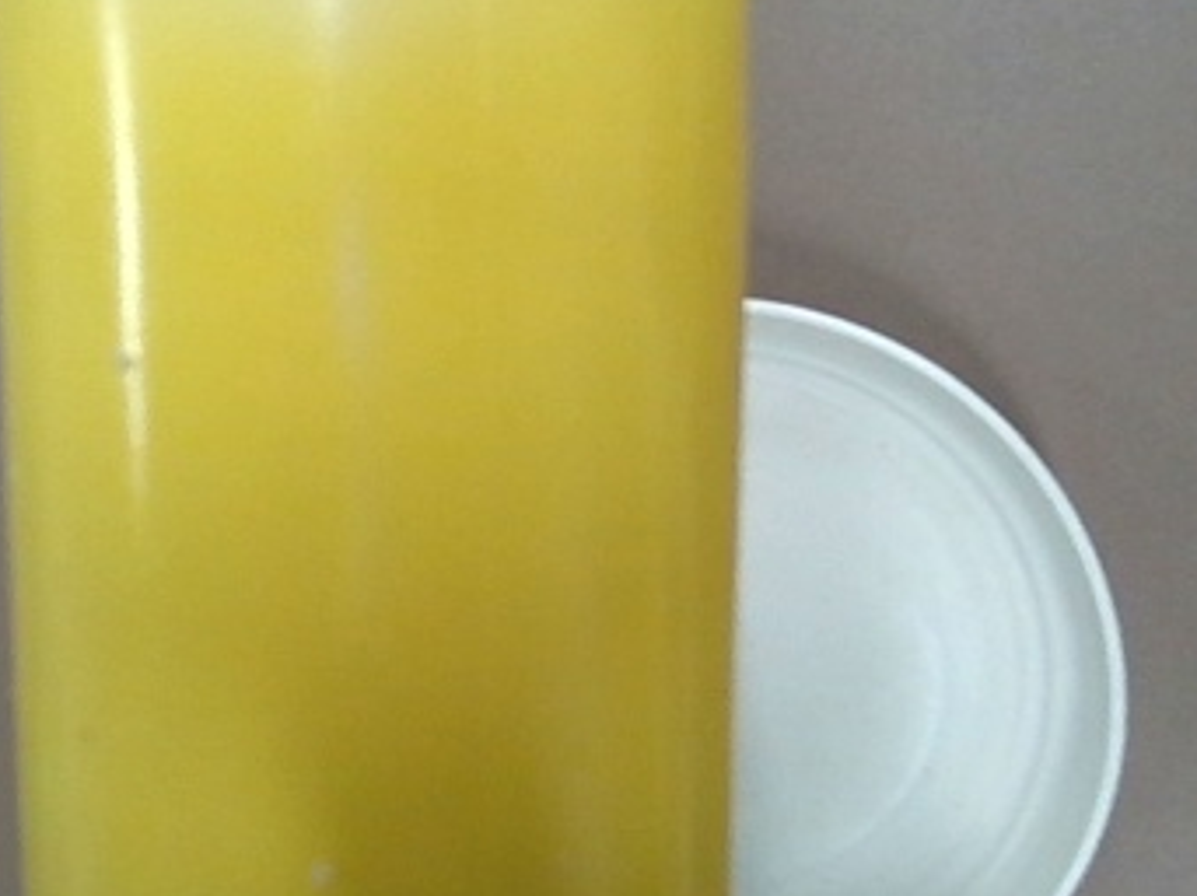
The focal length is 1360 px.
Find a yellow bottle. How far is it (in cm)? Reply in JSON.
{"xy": [369, 22], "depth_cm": 7.2}
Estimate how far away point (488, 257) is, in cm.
7.4
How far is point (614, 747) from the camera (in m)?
0.081
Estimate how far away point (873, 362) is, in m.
0.313
